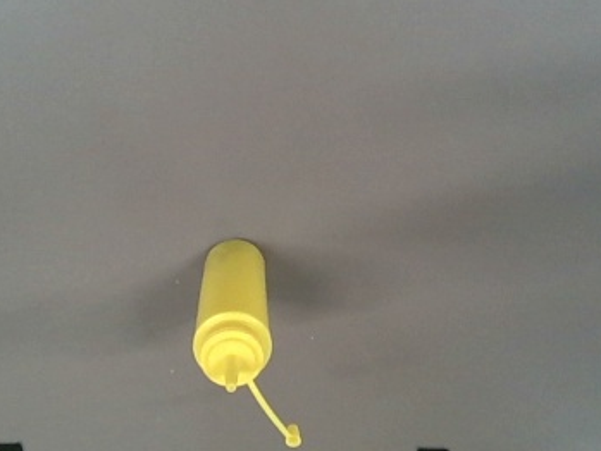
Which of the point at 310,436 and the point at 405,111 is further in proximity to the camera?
the point at 310,436

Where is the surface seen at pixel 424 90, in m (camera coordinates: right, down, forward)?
(0.091, -0.100, 0.496)

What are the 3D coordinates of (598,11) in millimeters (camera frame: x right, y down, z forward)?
(215, -156, 489)

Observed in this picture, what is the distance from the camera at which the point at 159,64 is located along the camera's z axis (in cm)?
47.5

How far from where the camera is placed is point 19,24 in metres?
0.458

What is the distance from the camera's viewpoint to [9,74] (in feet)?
1.537

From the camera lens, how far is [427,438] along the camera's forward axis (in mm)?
605

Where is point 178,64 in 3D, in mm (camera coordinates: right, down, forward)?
(-89, -116, 476)

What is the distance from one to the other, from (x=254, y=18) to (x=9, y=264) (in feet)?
0.886

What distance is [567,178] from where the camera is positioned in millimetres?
530

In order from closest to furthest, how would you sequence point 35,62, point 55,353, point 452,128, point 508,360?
point 35,62
point 452,128
point 55,353
point 508,360

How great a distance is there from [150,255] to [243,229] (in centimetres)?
7.7

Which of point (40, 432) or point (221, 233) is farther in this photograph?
point (40, 432)

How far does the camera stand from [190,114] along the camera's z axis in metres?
0.489

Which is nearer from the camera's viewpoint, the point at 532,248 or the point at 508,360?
the point at 532,248

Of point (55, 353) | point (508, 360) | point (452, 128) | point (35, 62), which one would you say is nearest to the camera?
point (35, 62)

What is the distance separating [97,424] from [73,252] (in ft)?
0.531

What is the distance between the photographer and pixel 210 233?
1.711ft

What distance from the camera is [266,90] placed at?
487 millimetres

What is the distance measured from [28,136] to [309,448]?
14.06 inches

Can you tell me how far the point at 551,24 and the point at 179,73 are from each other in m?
0.272

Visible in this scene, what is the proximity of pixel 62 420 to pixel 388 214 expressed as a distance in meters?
0.331

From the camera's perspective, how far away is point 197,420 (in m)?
0.580
